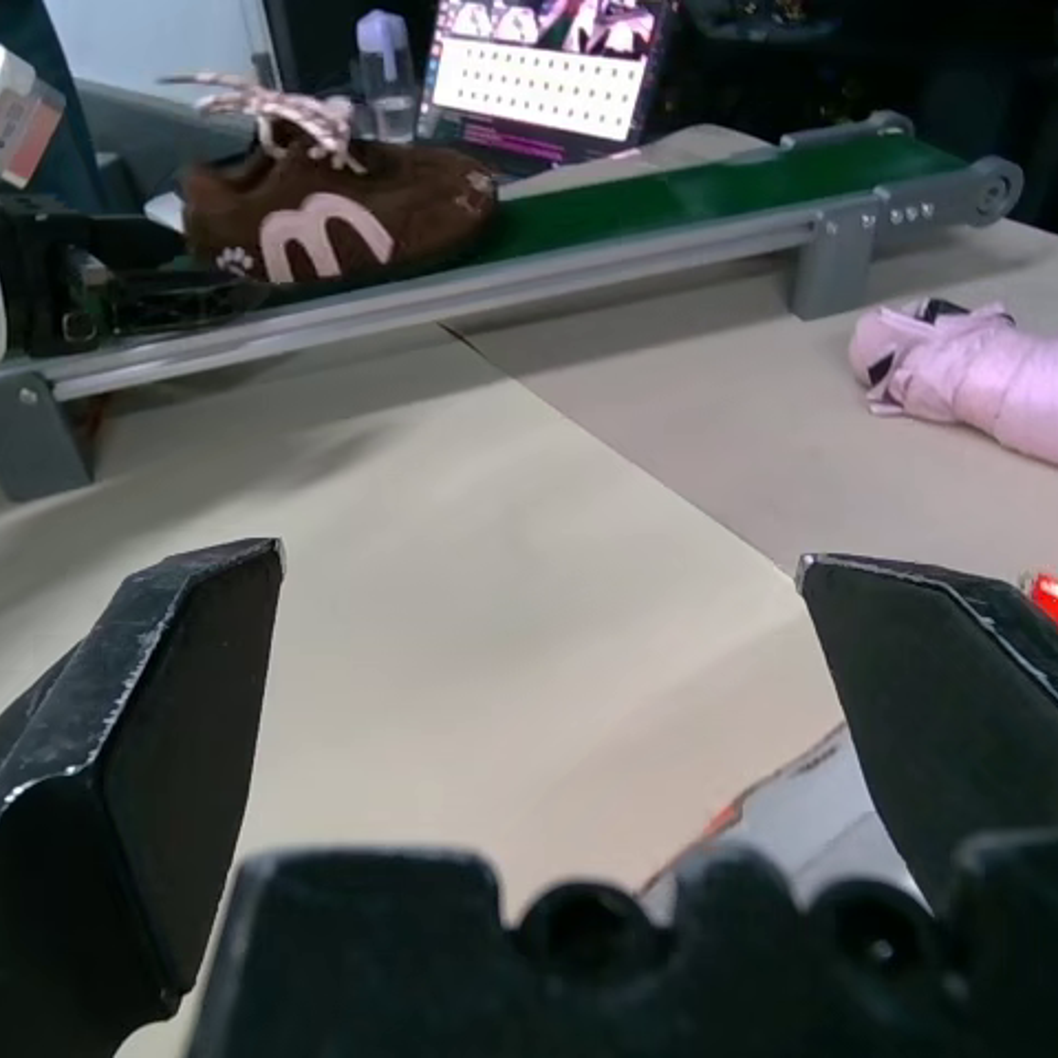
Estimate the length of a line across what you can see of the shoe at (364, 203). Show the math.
Physical size ≈ 14.4 cm
Edge pixels: (195, 168), (488, 229)
Size in the image = √((488 − 195)² + (229 − 168)²) = 299 px
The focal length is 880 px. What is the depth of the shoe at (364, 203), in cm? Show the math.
Depth = focal length × physical size ÷ size in the image = 880 × 14.4 ÷ 299 = 42.4 cm
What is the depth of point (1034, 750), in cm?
6.5
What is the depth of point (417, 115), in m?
0.946
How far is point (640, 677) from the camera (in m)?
0.328
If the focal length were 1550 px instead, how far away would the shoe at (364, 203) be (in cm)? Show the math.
Depth = focal length × physical size ÷ size in the image = 1550 × 14.4 ÷ 299 = 74.6 cm
